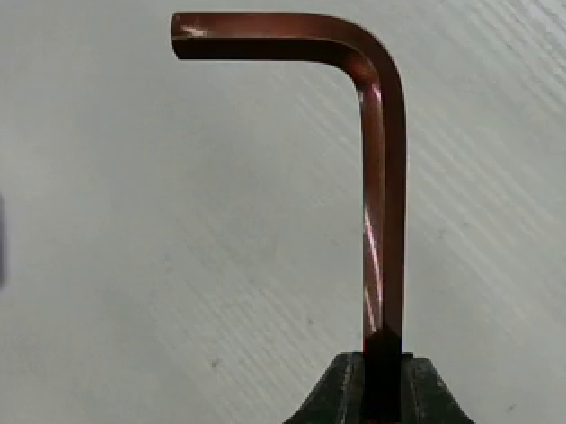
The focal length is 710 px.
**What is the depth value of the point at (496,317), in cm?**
20.9 cm

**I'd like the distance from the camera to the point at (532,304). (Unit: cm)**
20.5 cm

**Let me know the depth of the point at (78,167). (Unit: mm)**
274 mm

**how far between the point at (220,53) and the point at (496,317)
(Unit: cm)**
12.6 cm

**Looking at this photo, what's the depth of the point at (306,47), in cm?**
12.3 cm

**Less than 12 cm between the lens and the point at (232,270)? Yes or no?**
no

